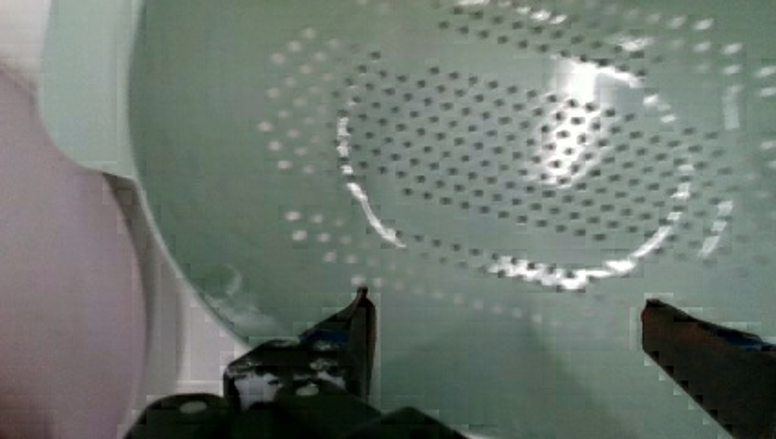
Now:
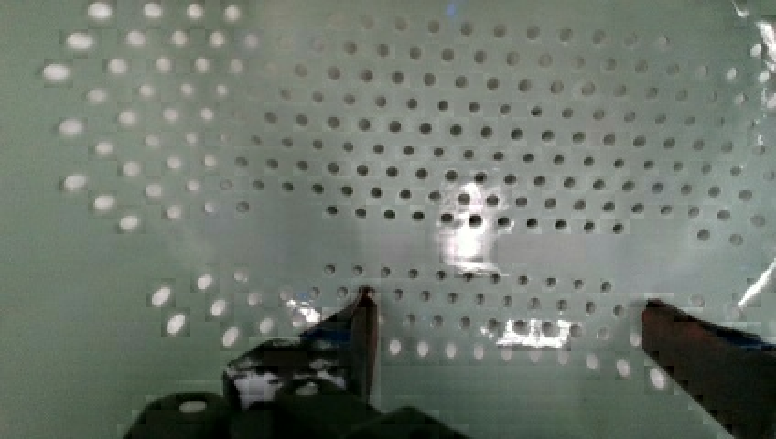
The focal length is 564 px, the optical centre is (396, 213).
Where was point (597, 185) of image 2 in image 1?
[502, 151]
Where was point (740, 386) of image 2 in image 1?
on the gripper
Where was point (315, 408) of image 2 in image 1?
on the gripper
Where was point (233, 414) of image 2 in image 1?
on the gripper
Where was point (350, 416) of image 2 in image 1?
on the gripper
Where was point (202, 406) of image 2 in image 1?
on the gripper
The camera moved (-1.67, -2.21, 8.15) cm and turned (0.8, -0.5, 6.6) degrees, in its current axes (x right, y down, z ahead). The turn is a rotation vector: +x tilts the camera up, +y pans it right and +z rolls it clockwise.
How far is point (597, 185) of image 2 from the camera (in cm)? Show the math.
Same point in image 1: (502, 151)
Lens distortion: small
Without the rotation = (502, 151) rotated by (-0.8, 0.5, -6.6) degrees = (500, 147)
Shift in x = 500 − 597 = -97 px
Pixels from centre = 500 − 396 = 104 px
Depth = (focal length × move right − pixels from centre × move ahead) / shift = (564 × (-1.67) − 104 × 8.15) / (-97) = (-941.88 − 847.6) / (-97) = -1789.48 / (-97) = 18.4 cm
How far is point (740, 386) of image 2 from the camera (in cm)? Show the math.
Same point in image 1: it moves with the camera, so can't triangulate
Depth ≈ 12.6 cm
